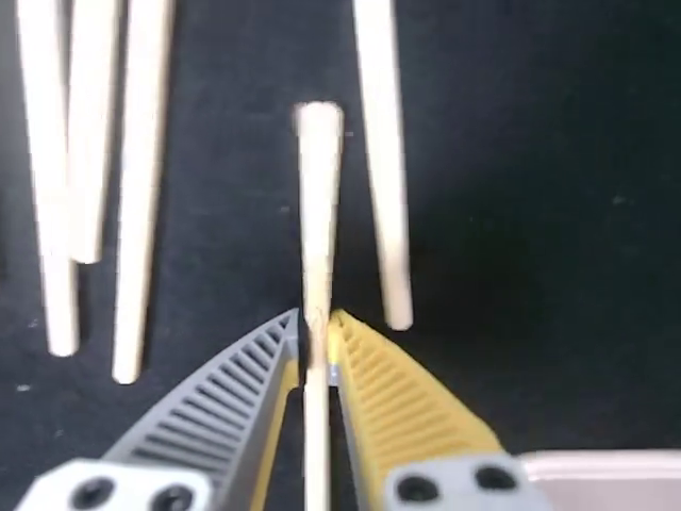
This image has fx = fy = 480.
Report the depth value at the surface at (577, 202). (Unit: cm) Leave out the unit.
10.6
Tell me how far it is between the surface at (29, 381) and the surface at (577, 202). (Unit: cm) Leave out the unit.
14.2
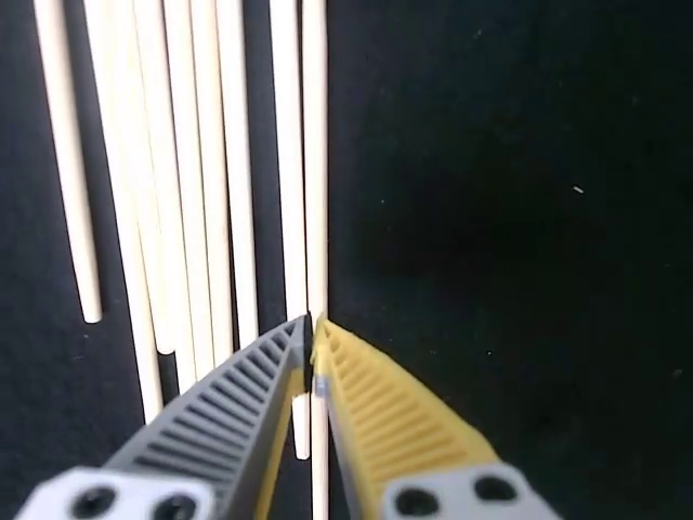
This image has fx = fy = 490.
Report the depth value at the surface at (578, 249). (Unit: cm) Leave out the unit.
13.5
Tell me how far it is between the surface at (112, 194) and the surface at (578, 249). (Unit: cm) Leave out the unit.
12.7
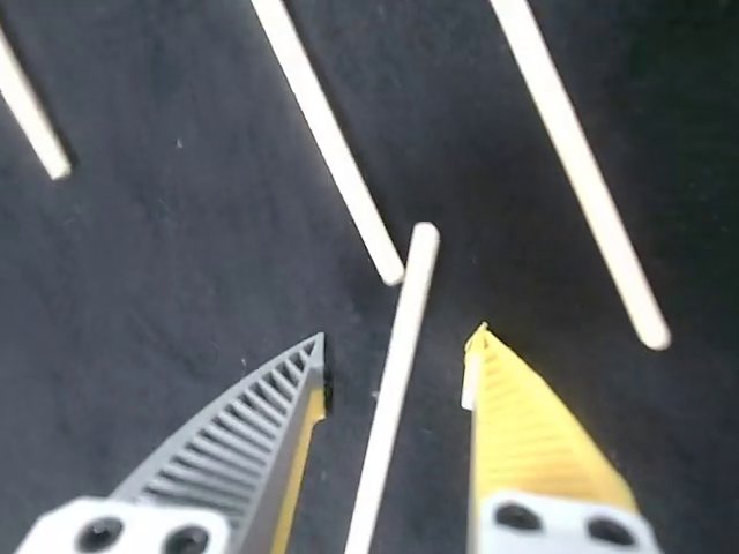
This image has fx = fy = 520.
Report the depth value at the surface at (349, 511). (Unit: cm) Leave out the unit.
15.3
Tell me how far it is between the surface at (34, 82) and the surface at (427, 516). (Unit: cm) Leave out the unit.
15.9
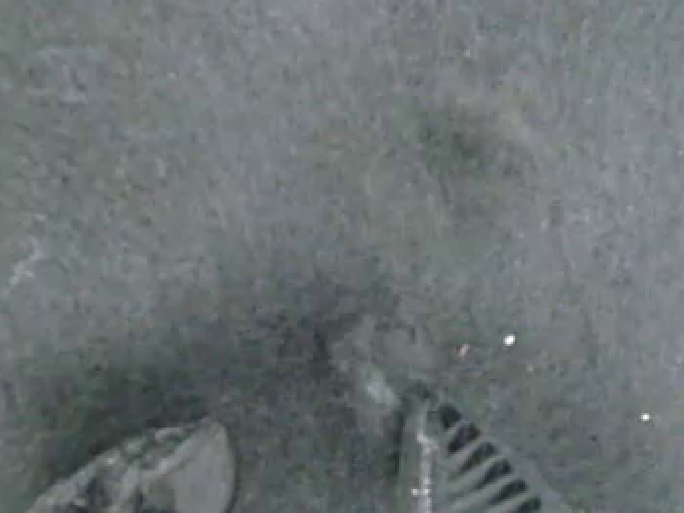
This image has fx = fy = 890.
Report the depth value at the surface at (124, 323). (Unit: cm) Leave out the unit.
10.8
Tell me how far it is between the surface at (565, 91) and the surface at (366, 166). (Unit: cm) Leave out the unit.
2.8
